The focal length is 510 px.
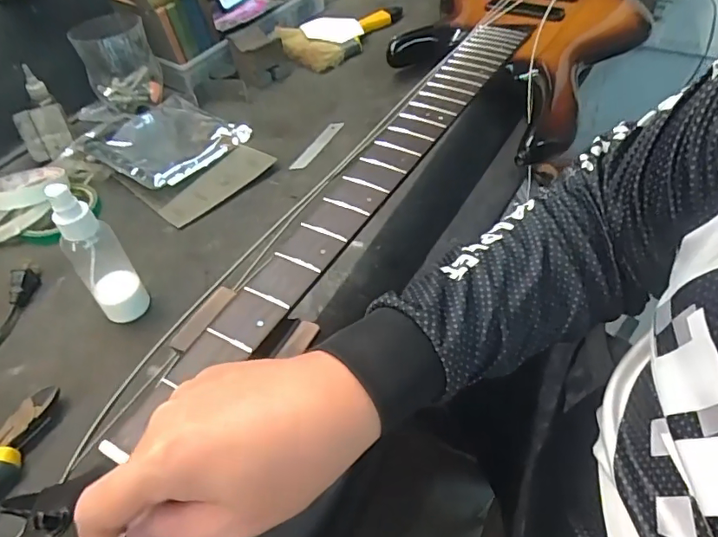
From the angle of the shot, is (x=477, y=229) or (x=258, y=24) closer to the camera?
(x=477, y=229)

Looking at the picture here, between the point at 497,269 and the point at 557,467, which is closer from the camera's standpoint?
the point at 497,269

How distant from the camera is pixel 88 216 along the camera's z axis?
1.283 ft

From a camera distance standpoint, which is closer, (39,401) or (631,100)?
(39,401)

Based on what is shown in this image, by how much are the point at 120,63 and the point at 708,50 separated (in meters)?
1.27

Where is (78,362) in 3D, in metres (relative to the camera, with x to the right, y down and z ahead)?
(-0.240, 0.081, 0.438)

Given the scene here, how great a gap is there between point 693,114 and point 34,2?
0.69m

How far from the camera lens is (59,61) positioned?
650mm

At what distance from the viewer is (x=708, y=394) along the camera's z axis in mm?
242

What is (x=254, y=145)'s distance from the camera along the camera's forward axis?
25.04 inches

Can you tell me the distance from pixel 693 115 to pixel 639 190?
0.05 m

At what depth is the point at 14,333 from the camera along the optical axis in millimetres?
456

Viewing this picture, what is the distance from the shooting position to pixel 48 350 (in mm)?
446

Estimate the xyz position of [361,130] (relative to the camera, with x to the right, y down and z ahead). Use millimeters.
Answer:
(3, -172, 633)

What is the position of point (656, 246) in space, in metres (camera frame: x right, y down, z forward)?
(0.187, -0.014, 0.321)

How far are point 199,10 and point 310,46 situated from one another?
6.32 inches

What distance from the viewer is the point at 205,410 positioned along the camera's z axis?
0.852 ft

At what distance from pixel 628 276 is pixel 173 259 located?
1.313 feet

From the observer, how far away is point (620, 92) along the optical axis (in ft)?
4.23

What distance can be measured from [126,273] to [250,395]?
24.2 centimetres

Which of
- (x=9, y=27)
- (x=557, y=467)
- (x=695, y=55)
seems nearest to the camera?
(x=557, y=467)

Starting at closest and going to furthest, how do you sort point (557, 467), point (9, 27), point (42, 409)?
1. point (42, 409)
2. point (557, 467)
3. point (9, 27)

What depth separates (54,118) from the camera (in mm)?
613
